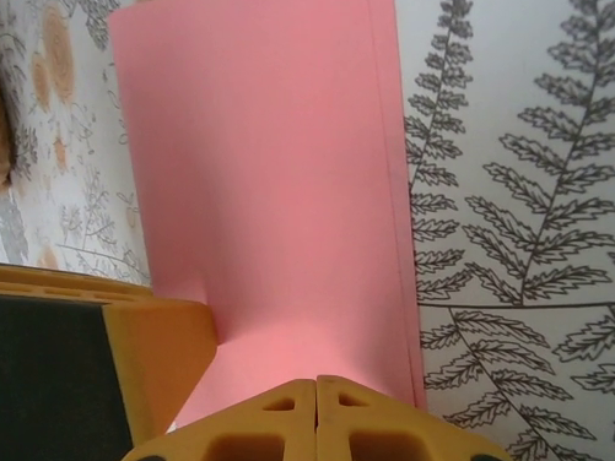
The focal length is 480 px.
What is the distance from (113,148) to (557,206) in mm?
166

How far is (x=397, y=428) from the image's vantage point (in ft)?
0.235

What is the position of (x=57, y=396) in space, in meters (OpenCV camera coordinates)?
(-0.051, 0.034, 0.100)

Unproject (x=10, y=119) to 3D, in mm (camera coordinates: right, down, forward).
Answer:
(-200, -75, 326)

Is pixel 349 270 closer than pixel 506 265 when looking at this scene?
No

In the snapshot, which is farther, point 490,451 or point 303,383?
point 303,383

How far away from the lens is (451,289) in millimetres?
79

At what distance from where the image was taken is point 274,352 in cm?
12.6

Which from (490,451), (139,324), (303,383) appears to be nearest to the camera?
(490,451)

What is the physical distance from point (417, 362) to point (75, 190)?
0.210 meters

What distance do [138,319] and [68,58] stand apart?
14.8 centimetres

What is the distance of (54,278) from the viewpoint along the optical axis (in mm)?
158

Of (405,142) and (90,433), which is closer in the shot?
(405,142)

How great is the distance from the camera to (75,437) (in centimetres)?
10.1

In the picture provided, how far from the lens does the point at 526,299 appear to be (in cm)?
6.9

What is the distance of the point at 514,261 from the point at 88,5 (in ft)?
0.569

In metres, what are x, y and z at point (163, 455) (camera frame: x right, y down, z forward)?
(-0.019, 0.030, 0.065)

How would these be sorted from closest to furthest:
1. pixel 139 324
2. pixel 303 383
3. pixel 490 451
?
pixel 490 451, pixel 303 383, pixel 139 324

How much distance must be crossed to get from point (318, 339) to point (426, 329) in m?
0.032

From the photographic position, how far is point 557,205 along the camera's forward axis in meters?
0.063

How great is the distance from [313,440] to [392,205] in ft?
0.133

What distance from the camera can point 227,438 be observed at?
0.236 ft

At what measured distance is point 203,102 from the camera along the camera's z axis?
0.125 meters
